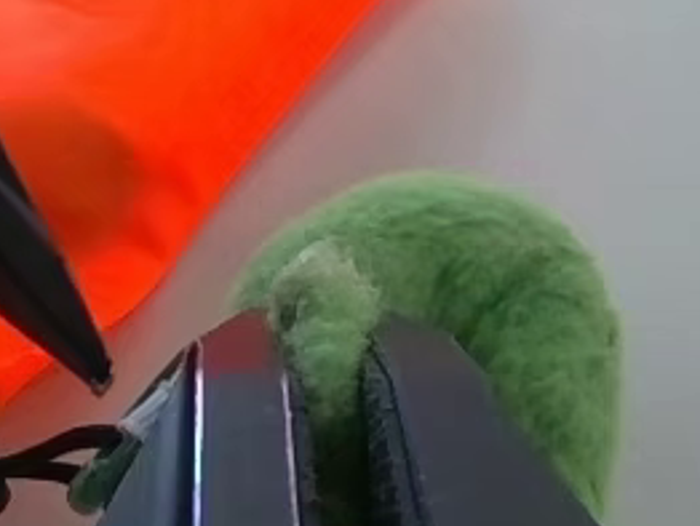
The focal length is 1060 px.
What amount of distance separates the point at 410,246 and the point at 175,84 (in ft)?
0.428

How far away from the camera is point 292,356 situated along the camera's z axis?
8.4 centimetres

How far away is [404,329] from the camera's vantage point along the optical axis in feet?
0.289

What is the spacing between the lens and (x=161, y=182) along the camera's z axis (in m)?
0.216

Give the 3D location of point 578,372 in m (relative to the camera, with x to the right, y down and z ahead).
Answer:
(0.022, 0.011, 0.106)

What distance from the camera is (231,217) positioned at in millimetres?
223

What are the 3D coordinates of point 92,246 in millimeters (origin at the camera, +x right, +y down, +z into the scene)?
(-51, -3, 203)

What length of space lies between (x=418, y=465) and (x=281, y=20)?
188 mm

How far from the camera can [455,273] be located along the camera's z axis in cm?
10.9

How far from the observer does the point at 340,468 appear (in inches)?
3.11

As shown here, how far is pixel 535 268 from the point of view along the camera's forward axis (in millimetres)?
113

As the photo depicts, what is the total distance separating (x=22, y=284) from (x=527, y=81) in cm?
13.5

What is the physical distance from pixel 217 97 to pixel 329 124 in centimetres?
2.8

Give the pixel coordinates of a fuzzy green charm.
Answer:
(471, 319)

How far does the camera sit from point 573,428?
0.103 metres
